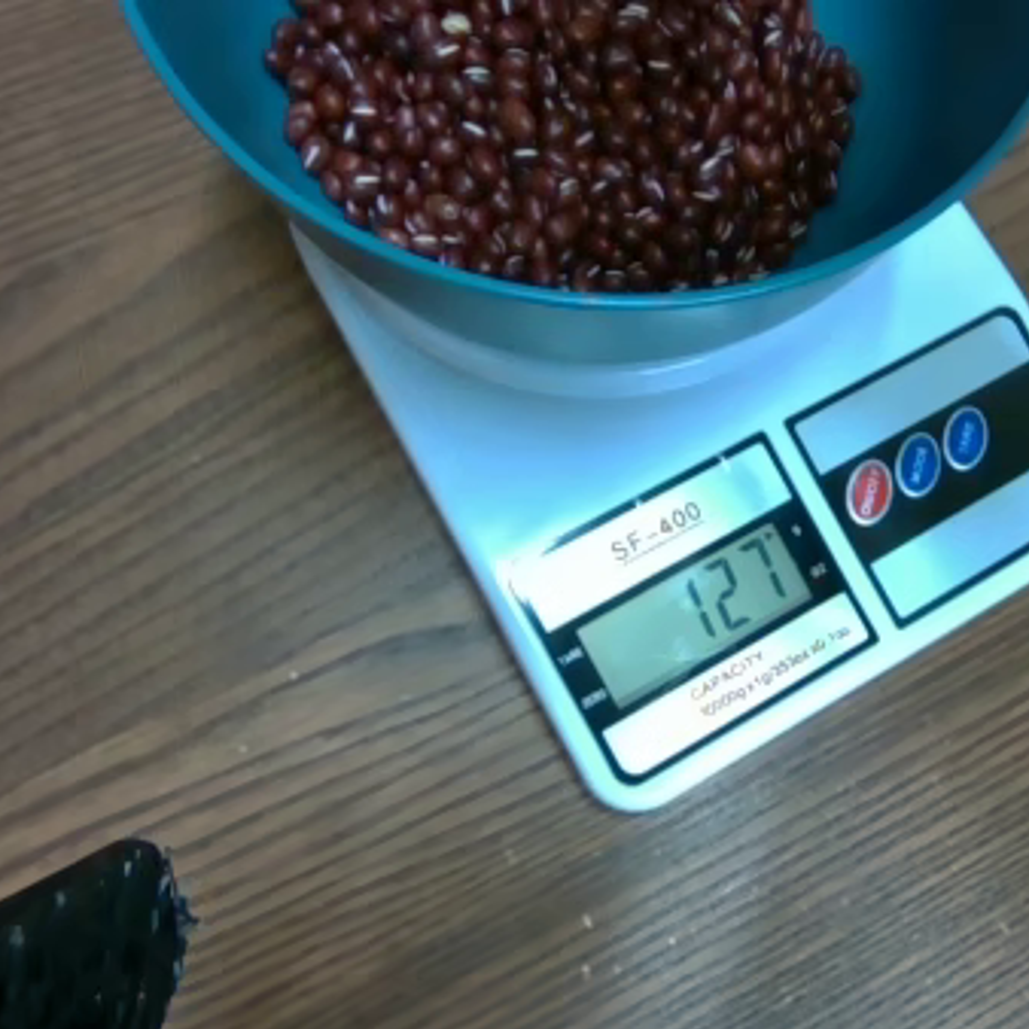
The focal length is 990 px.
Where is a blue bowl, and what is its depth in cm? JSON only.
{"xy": [954, 59], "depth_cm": 20.4}
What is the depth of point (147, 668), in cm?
22.5
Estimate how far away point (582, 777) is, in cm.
22.9
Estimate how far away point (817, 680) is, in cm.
22.6
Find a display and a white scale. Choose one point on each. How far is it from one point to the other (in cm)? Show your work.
Display: pixel (738, 589), depth ~ 22.5 cm
White scale: pixel (753, 512), depth ~ 22.8 cm
Gap in the image plane ~ 1.8 cm
Depth gap = 22.8 - 22.5 = 0.3 cm
Straight-line distance = sqrt(gap in the image plane**2 + depth gap**2) = sqrt(1.8**2 + 0.3**2) = 1.8 cm
